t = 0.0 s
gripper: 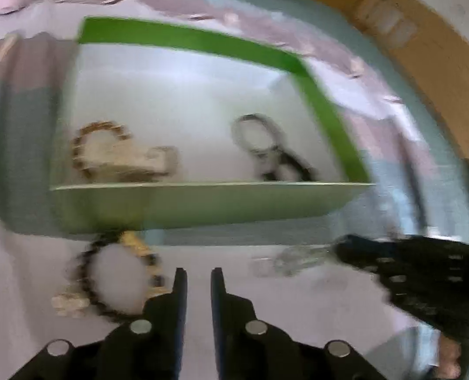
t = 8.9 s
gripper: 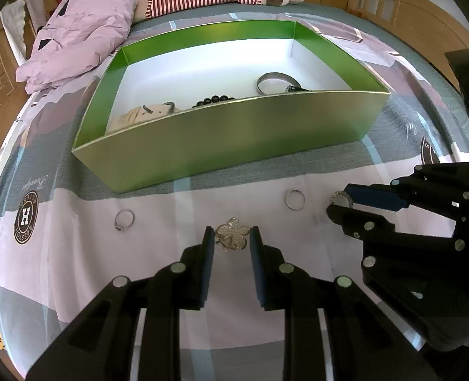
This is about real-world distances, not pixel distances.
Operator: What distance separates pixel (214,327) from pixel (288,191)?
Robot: Pixel (214,327) and pixel (288,191) sit about 0.122 meters from each other.
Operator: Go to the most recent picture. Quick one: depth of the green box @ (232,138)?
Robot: The camera's distance to the green box @ (232,138) comes out to 0.134 meters.
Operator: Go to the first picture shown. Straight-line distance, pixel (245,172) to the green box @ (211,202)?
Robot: As the crow flies, pixel (245,172) to the green box @ (211,202) is 0.097 meters.
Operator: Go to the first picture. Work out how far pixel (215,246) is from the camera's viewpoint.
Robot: The camera sees pixel (215,246) at a depth of 0.218 meters.
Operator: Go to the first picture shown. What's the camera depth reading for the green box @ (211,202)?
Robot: The estimated depth of the green box @ (211,202) from the camera is 0.182 meters.
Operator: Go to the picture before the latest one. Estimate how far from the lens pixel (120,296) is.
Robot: Seen from the camera, pixel (120,296) lies at a depth of 0.165 meters.
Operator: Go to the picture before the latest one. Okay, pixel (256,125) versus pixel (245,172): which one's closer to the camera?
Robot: Between pixel (256,125) and pixel (245,172), the one more in the foreground is pixel (245,172).
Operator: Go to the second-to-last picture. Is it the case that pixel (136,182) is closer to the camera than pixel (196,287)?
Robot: Yes
